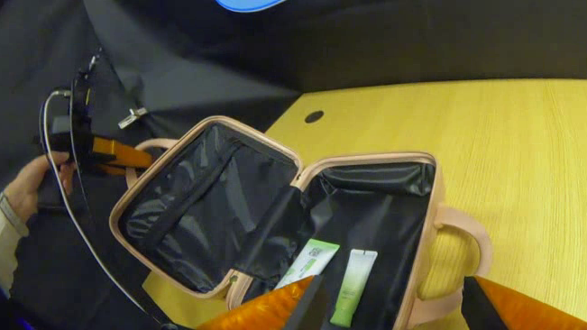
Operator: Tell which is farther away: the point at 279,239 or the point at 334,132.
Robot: the point at 334,132
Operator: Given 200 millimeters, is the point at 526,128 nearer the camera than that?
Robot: no
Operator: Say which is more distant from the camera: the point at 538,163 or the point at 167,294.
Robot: the point at 167,294
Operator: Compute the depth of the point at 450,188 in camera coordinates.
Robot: 376 millimeters
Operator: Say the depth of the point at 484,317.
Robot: 87 millimeters
